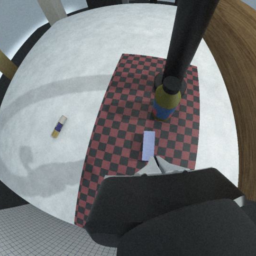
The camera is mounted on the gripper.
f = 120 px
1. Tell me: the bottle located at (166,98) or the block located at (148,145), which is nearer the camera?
That's the bottle.
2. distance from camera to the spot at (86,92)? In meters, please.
Approximately 0.324m.
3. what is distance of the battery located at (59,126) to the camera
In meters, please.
Approximately 0.286m.
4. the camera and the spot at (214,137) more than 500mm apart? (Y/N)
N
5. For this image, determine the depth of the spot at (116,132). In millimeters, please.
Close to 279mm.
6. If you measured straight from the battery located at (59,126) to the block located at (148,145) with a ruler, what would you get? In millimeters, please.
240mm
